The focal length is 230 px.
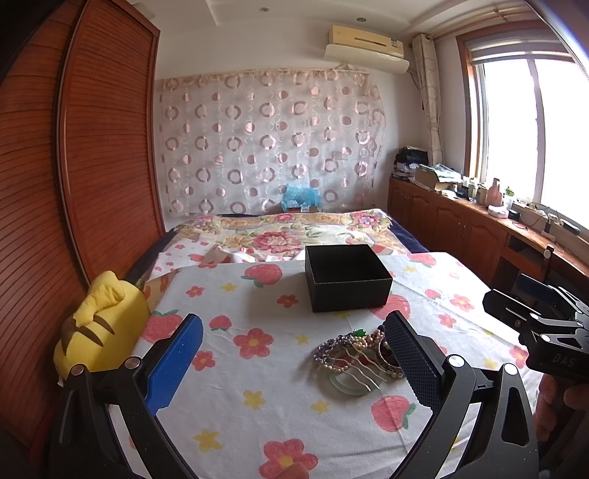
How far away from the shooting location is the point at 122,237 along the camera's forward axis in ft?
2.723

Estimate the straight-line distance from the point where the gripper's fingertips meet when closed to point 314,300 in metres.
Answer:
0.213

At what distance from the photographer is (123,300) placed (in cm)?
47.2

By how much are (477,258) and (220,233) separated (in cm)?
169.4

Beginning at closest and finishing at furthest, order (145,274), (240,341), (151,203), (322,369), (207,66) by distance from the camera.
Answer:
1. (322,369)
2. (240,341)
3. (145,274)
4. (151,203)
5. (207,66)

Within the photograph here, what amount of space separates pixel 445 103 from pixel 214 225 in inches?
94.61

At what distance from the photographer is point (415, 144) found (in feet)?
6.790

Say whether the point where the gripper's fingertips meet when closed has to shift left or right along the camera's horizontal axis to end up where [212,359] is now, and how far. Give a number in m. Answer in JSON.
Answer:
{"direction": "left", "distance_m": 0.107}

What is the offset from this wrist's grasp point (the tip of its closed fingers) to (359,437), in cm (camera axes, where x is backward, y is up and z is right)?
(-3.5, -15.7, 6.8)

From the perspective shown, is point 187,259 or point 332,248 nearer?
point 332,248

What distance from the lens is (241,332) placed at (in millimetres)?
310

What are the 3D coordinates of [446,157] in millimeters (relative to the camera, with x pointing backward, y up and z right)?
(-1738, 928, 1513)

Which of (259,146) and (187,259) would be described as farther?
(259,146)

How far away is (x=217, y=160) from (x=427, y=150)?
6.969ft

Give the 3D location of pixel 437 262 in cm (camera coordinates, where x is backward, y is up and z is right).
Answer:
(-48.2, -2.9, 35.6)

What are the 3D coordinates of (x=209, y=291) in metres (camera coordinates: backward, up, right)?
(-0.396, -0.076, -0.157)

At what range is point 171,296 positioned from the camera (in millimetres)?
378

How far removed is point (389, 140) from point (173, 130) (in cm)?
220.0

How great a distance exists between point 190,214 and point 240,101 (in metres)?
1.237

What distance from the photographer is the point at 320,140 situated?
2.009 m

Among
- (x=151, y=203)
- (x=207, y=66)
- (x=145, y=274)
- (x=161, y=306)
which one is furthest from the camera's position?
(x=207, y=66)

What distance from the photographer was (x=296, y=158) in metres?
2.081

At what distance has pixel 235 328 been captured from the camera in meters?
0.316

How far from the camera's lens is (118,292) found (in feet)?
1.479

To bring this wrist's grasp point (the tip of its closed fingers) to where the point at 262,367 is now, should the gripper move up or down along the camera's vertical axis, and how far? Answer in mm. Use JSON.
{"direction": "down", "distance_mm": 112}

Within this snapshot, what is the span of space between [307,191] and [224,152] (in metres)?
0.899

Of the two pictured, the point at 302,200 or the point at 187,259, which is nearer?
the point at 187,259
